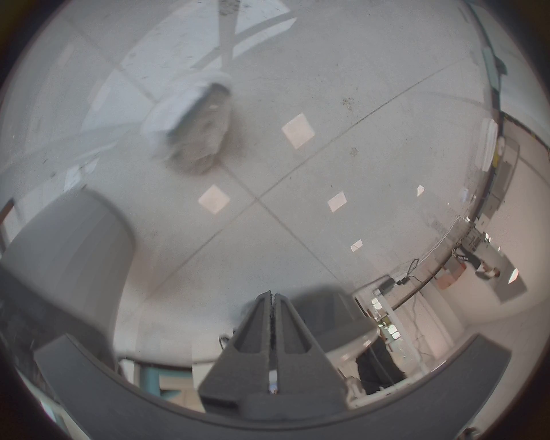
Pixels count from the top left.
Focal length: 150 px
camera-to-surface at x=270, y=197 distance:
11.1 inches.
the surface at x=161, y=217 depth from viewpoint:
9.6 inches.
the surface at x=146, y=212 depth estimate:
9.0 inches.
the surface at x=146, y=233 distance from lens:
9.8 inches.
the surface at x=220, y=204 depth:
10.4 inches.
